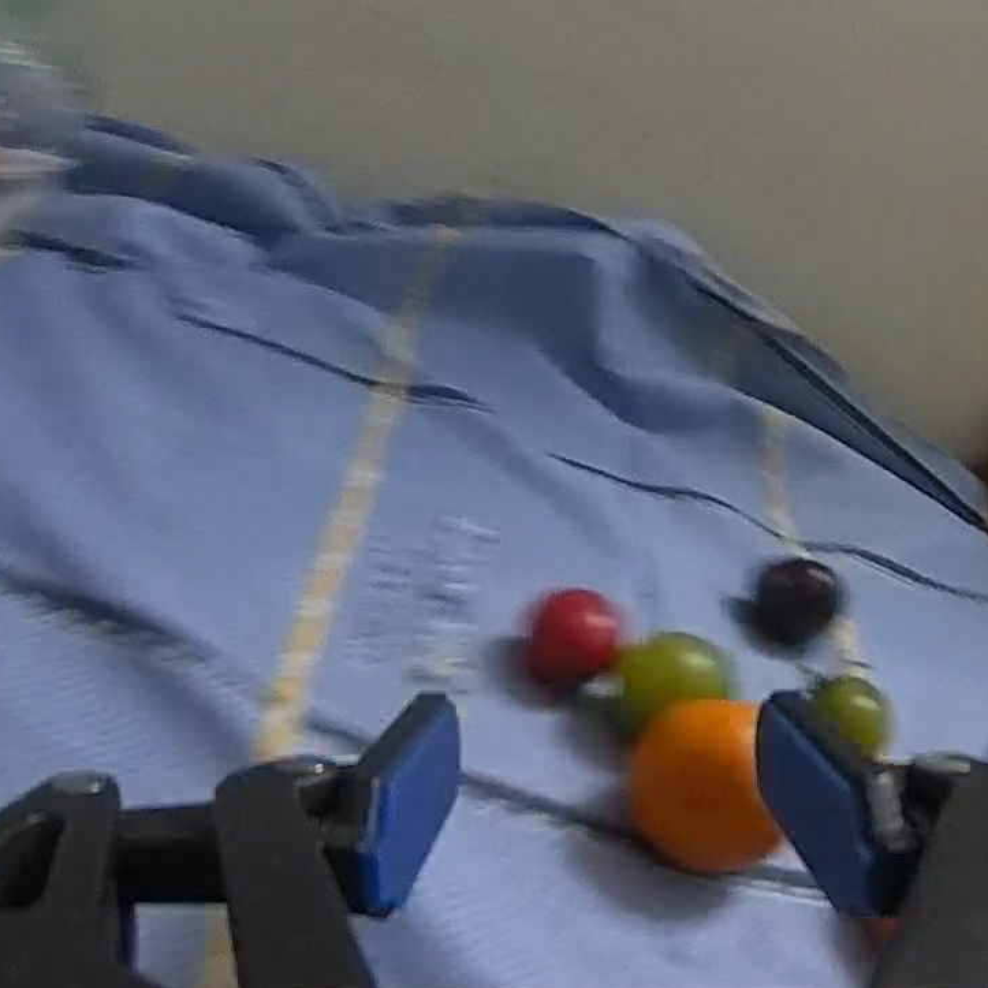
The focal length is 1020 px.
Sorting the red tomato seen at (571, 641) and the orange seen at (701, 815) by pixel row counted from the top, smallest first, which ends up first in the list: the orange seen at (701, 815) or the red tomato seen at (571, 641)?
the red tomato

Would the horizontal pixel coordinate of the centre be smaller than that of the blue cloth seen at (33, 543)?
no

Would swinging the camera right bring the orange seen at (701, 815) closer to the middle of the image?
yes

